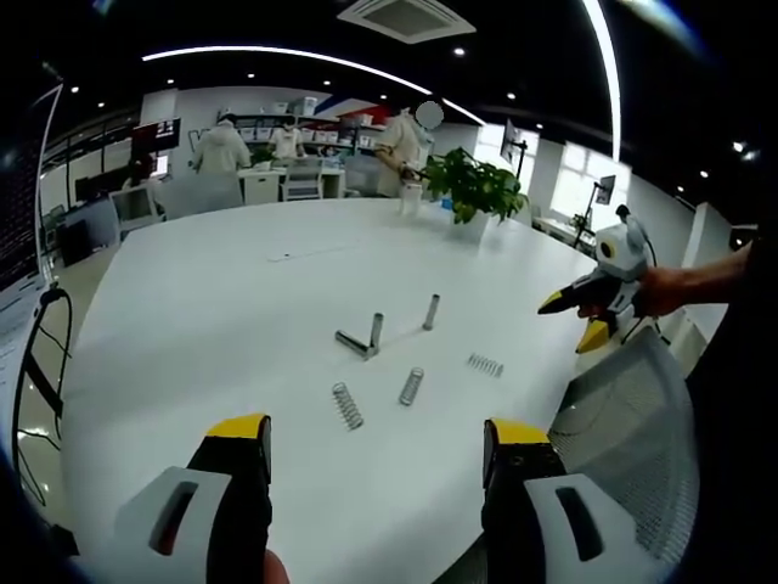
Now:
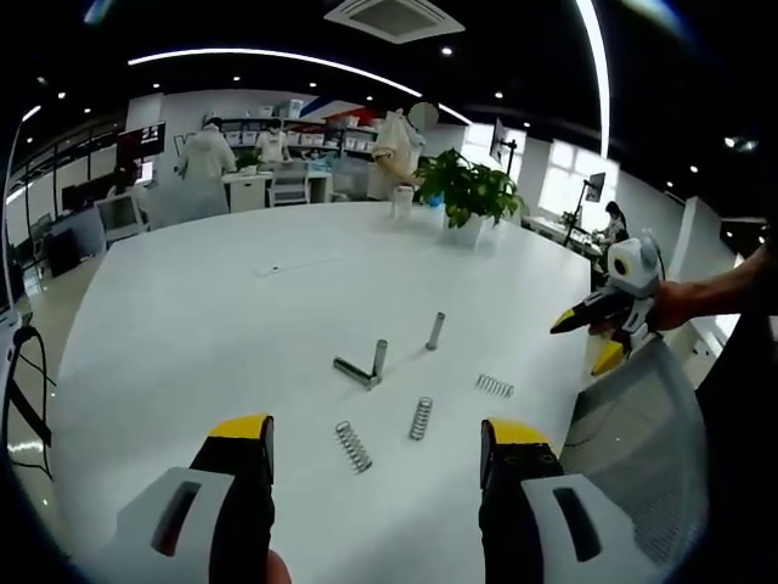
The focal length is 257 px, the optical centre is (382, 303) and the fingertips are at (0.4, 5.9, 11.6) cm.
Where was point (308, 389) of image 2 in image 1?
[308, 360]
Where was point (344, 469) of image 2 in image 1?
[338, 427]
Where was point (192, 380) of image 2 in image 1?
[202, 350]
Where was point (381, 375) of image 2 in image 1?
[378, 347]
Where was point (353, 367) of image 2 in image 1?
[352, 339]
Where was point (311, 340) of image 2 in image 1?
[315, 316]
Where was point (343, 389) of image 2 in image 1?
[342, 359]
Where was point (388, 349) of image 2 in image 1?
[384, 323]
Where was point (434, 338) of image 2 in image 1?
[430, 319]
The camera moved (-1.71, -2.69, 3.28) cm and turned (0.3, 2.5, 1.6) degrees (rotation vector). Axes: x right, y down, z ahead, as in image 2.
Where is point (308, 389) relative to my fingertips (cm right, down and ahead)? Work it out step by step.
In image 1: (308, 360)
Lens distortion: too large to triangulate
Estimated depth ≈ 27.2 cm
Right of the camera ≈ -8.4 cm
Down from the camera ≈ 9.9 cm
Offset = (right, down, depth) - fingertips = (-8.4, 9.9, 27.2) - (0.4, 5.9, 11.6) = (-8.8, 4.0, 15.6) cm
Between the fingers? no
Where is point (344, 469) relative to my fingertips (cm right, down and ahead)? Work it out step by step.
In image 1: (338, 427)
Lens distortion: too large to triangulate
Estimated depth ≈ 19.8 cm
Right of the camera ≈ -3.4 cm
Down from the camera ≈ 15.2 cm
Offset = (right, down, depth) - fingertips = (-3.4, 15.2, 19.8) - (0.4, 5.9, 11.6) = (-3.8, 9.3, 8.2) cm
Between the fingers? no
